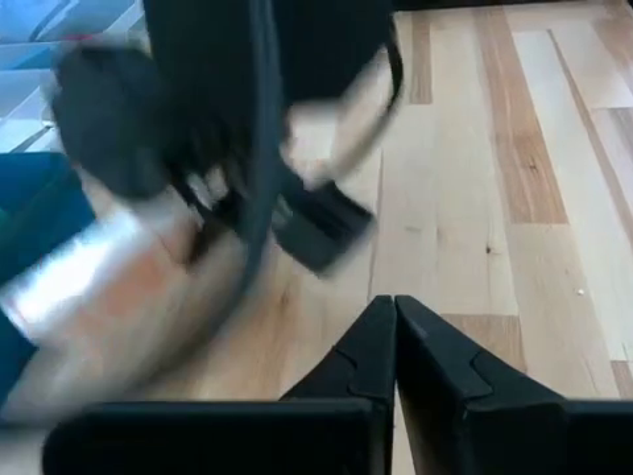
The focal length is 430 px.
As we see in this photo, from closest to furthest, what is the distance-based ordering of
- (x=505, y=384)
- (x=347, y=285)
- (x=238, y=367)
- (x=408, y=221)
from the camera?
(x=505, y=384), (x=238, y=367), (x=347, y=285), (x=408, y=221)

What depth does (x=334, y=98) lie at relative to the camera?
11.2cm

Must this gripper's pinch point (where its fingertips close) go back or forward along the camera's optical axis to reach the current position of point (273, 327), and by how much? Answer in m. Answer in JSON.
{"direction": "forward", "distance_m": 0.157}

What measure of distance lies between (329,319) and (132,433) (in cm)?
22.9

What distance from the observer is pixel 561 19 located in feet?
1.518

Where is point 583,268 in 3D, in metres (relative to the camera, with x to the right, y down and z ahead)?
(0.167, 0.019, 0.251)

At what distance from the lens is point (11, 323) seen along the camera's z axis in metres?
0.264

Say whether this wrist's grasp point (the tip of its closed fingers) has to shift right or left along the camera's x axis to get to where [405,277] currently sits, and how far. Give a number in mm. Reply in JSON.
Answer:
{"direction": "right", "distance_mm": 37}

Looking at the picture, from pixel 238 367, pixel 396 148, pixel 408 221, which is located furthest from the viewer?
pixel 396 148

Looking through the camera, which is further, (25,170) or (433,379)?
(25,170)

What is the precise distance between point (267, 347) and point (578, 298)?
18.8 centimetres

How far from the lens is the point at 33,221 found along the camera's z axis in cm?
27.3

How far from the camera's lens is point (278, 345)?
25.7 cm

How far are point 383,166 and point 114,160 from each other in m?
0.229

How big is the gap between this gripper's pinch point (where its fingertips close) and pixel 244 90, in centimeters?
7.0

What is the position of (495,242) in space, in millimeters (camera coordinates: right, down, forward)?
(120, 3, 277)

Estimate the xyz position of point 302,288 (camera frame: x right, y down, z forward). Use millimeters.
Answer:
(-8, 33, 281)

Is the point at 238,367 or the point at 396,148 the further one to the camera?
the point at 396,148

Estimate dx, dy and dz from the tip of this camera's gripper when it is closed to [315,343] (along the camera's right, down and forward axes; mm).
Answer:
(-21, 43, 145)

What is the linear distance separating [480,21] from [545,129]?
0.218 m

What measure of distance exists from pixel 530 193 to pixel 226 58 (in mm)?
262

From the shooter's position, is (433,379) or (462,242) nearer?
(433,379)

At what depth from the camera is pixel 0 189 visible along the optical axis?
1.105 ft

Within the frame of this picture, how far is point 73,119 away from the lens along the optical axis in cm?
16.1

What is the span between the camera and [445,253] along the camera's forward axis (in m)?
0.278

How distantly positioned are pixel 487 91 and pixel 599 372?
0.278m

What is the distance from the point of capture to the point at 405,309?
0.306ft
